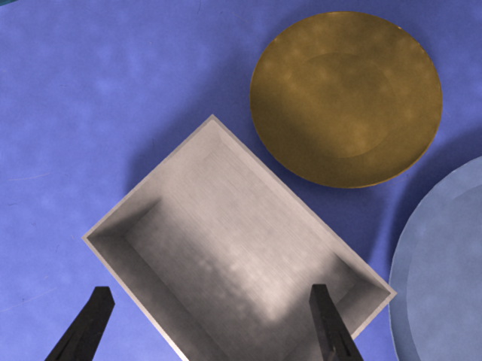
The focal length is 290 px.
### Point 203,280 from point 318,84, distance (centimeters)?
17.8

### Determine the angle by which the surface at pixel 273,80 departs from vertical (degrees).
66

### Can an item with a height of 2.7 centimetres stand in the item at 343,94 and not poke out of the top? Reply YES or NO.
NO

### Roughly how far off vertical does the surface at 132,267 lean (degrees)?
0

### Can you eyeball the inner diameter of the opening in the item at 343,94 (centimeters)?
14.0

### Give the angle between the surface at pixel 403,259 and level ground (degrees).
35

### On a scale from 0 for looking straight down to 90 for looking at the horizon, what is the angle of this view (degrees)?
10

